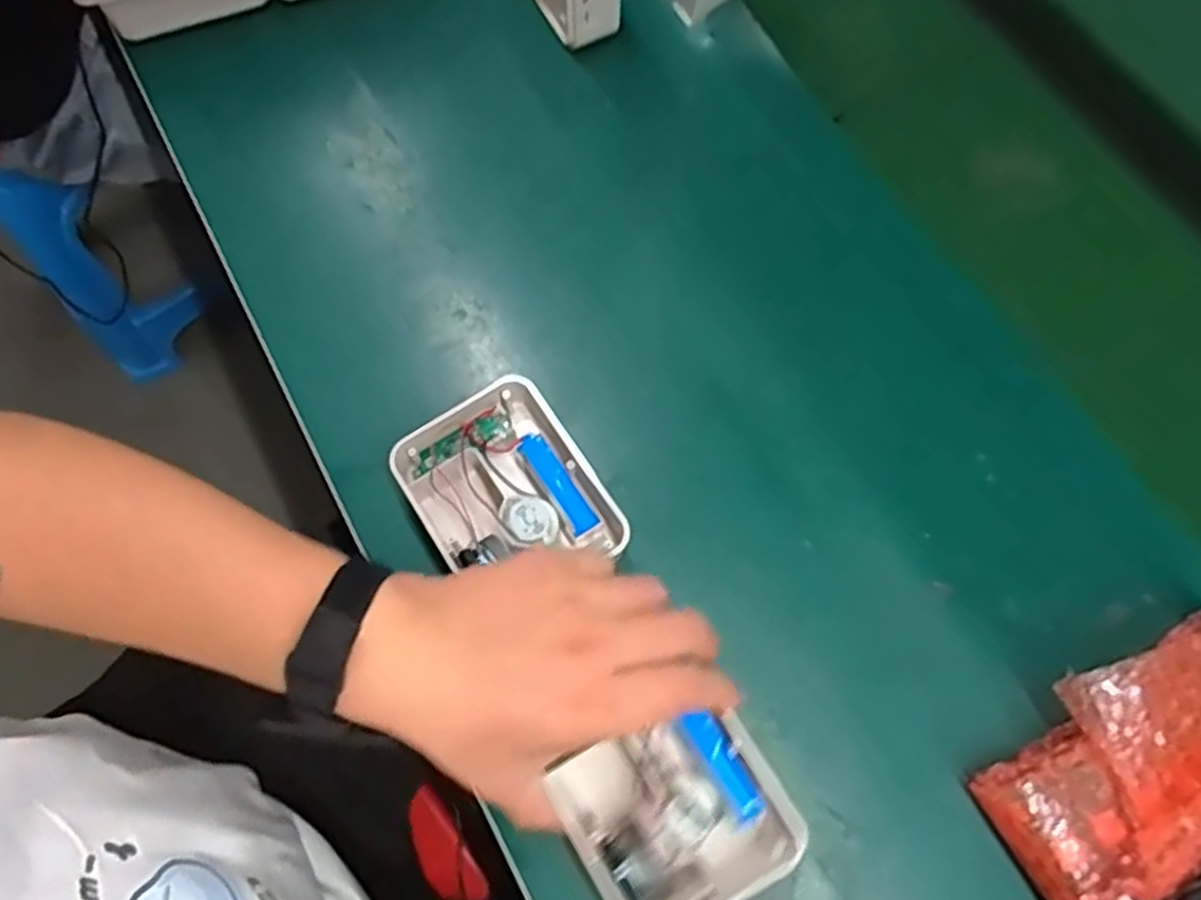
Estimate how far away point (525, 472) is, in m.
0.46
